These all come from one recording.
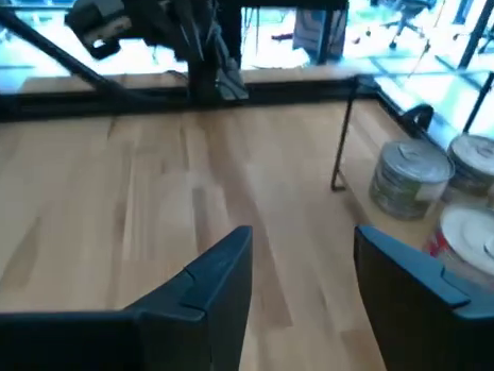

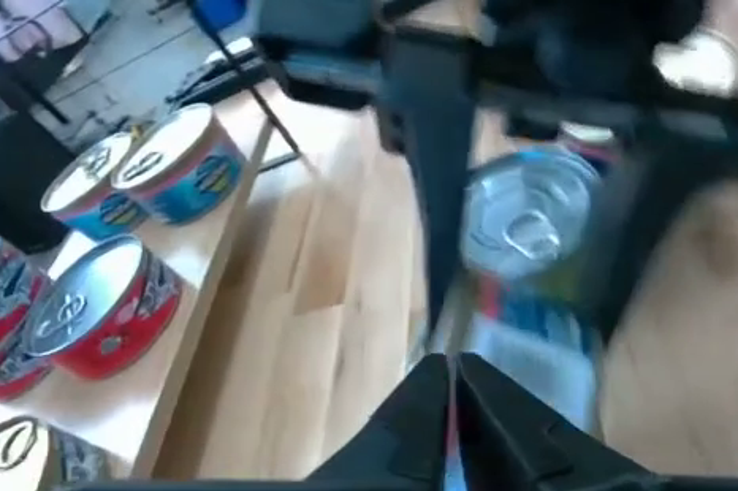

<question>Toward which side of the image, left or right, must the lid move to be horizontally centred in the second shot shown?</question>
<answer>right</answer>
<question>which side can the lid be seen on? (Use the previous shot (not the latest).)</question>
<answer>right</answer>
